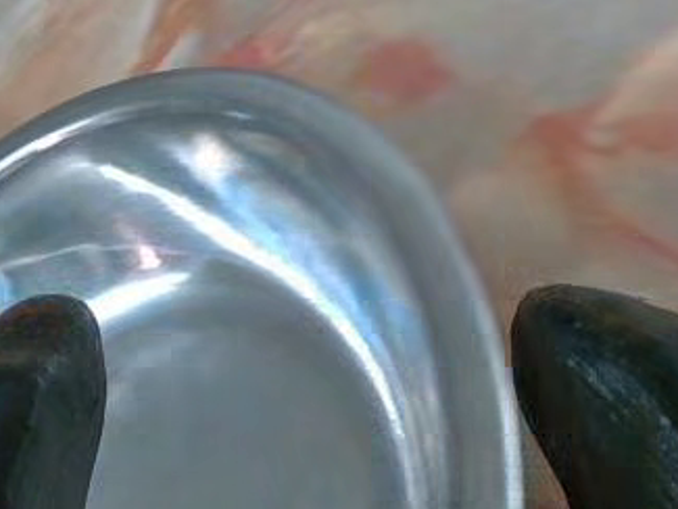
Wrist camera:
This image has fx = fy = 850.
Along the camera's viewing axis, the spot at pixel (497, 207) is 0.16 meters out.
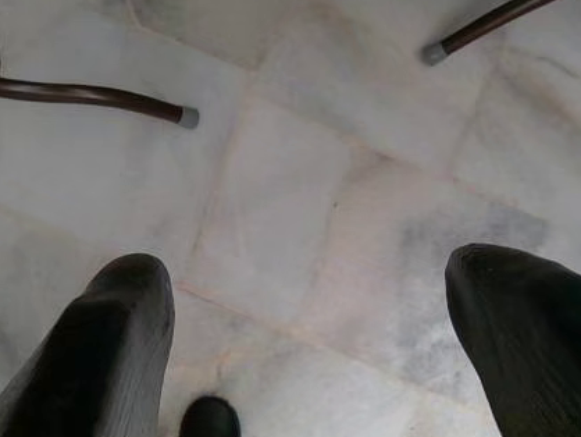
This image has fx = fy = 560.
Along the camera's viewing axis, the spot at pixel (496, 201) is 0.73 meters out.
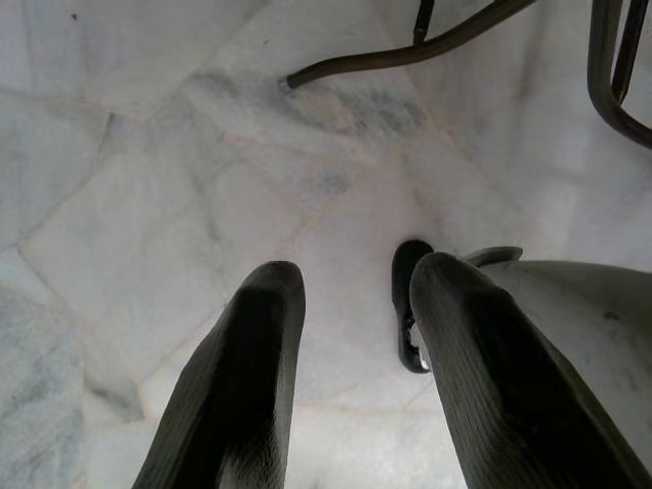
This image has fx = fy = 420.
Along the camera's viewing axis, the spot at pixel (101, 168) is 0.72 meters out.
